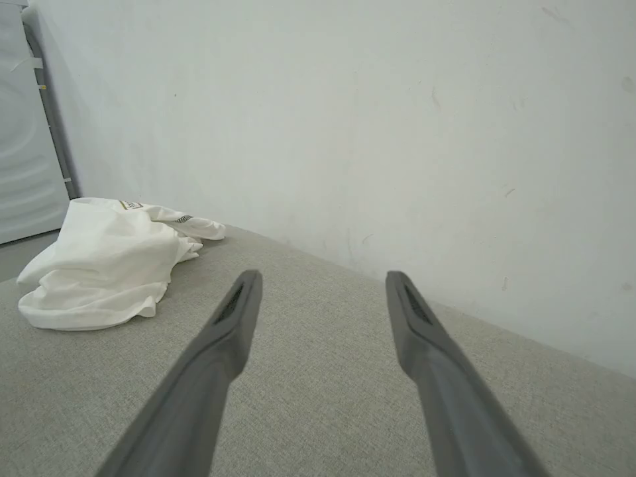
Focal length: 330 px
- depth reading for the point at (x=623, y=216): 342 millimetres
- camera depth of the point at (x=613, y=90): 314 millimetres
- real distance the point at (x=623, y=216) to the point at (x=116, y=212): 578 millimetres
